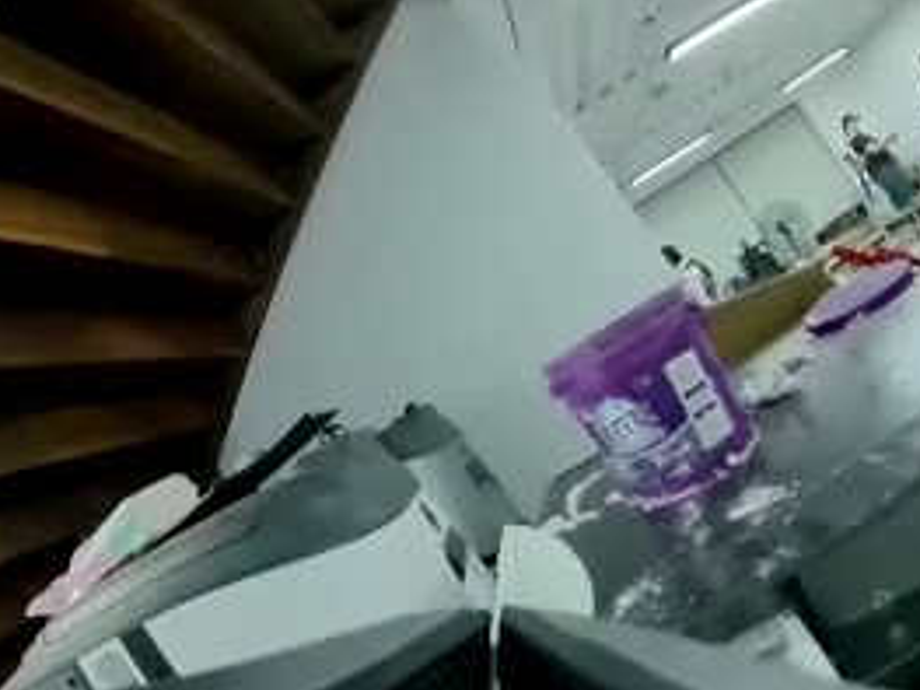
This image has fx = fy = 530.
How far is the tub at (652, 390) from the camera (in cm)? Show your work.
Physical span: about 13.4 cm
Opposite edges: (597, 447), (724, 365)
Apparent span = sqrt((724 - 597)^2 + (447 - 365)^2) = 151 px
Distance = focal length * physical span / apparent span = 530 * 13.4 / 151 = 47.0 cm
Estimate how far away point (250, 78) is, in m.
1.27
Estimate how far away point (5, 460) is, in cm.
96.2
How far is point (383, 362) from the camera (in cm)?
176.4
